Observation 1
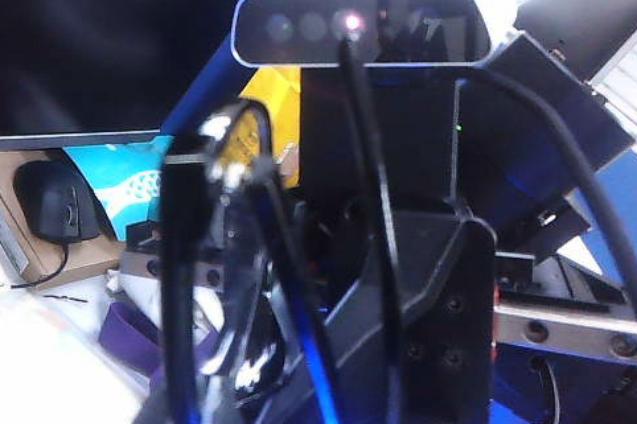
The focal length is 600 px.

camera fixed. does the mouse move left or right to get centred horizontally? right
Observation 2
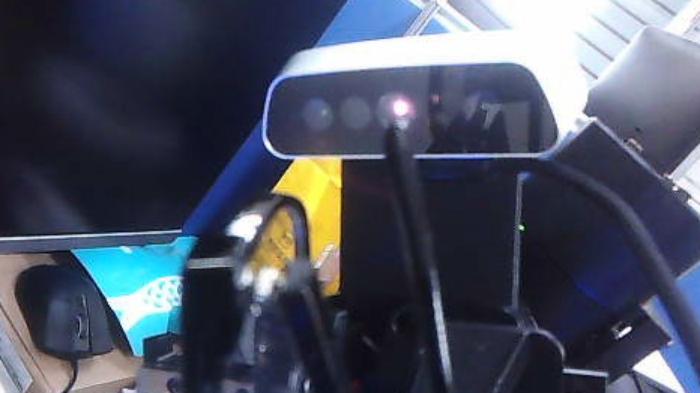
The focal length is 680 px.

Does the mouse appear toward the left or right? left
